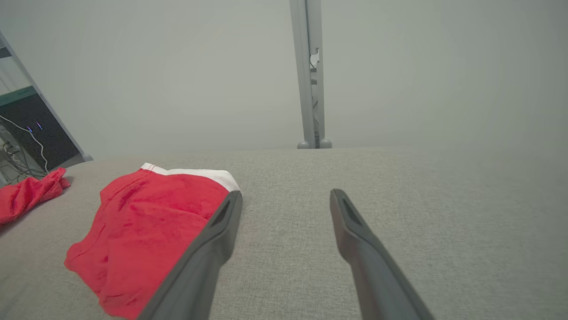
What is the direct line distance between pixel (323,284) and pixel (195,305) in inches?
Around 6.5 inches.
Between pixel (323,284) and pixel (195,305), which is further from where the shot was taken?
Pixel (323,284).
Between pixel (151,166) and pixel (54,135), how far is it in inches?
Around 66.6 inches.
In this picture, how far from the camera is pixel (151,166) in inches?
Around 12.0 inches.
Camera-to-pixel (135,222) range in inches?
Around 9.0 inches.
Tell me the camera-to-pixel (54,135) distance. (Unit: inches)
Around 53.7 inches.
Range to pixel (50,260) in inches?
Around 10.6 inches.
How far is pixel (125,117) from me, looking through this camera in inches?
Around 31.7 inches.
